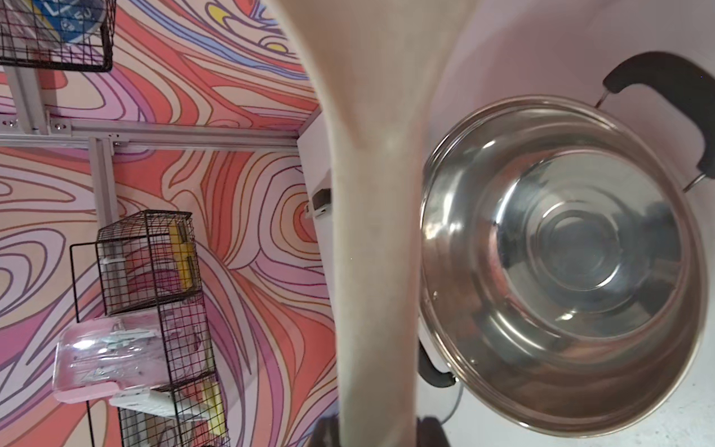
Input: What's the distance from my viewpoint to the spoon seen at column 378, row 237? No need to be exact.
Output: 7 cm or so.
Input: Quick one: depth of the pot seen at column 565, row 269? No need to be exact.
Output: The depth is 40 cm.
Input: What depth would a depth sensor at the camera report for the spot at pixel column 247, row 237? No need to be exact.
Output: 82 cm or so.
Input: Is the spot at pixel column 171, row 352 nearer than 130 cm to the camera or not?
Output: yes
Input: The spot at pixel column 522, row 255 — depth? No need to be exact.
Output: Roughly 43 cm from the viewpoint.
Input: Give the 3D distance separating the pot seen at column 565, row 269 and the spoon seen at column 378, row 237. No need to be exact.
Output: It comes to 40 cm.
